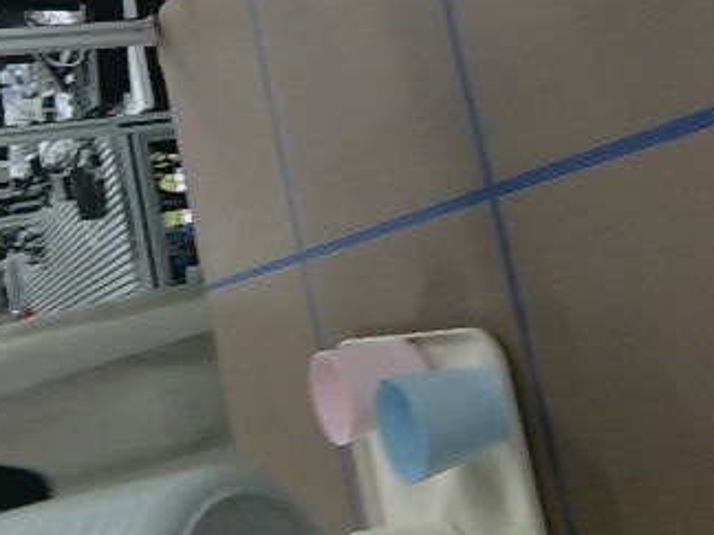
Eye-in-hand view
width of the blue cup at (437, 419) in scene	6.5 centimetres
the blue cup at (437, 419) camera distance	73.5 centimetres
